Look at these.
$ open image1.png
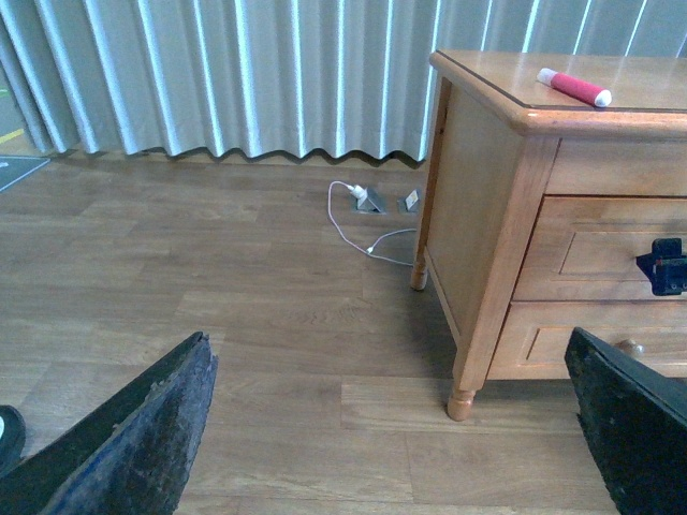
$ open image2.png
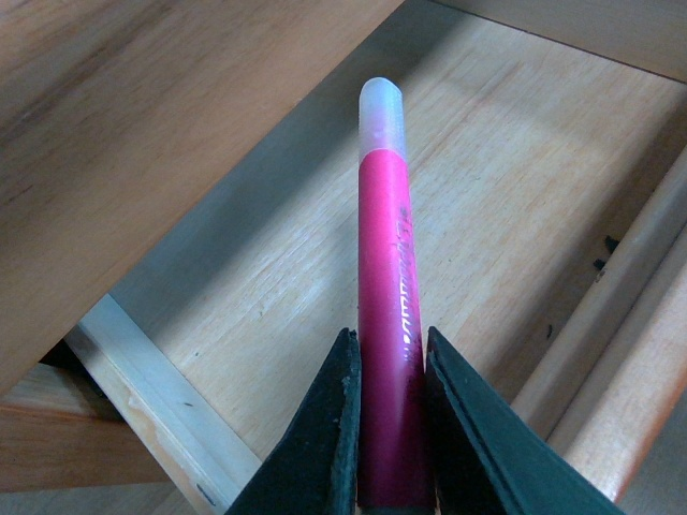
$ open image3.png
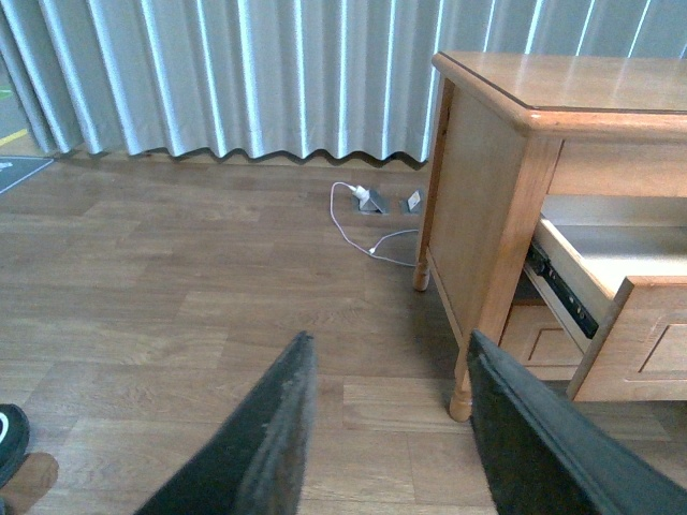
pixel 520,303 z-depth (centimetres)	54.7
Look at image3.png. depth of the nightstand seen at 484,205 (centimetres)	55.1
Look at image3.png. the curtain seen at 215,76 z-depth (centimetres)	146.1
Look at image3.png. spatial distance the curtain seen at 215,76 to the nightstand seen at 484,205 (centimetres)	124.0
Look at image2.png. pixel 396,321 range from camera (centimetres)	9.6
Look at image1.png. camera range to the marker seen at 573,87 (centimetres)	43.5
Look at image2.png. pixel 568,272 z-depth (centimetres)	23.5
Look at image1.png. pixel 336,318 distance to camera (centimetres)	92.0
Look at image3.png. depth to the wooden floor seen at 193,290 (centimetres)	99.3
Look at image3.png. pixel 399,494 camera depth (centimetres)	60.5
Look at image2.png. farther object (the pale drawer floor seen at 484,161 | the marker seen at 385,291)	pale drawer floor
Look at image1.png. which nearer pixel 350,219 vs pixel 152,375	pixel 152,375
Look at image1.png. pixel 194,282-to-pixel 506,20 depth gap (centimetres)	31.6
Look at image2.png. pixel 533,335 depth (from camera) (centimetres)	22.5
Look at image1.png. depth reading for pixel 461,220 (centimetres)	64.7
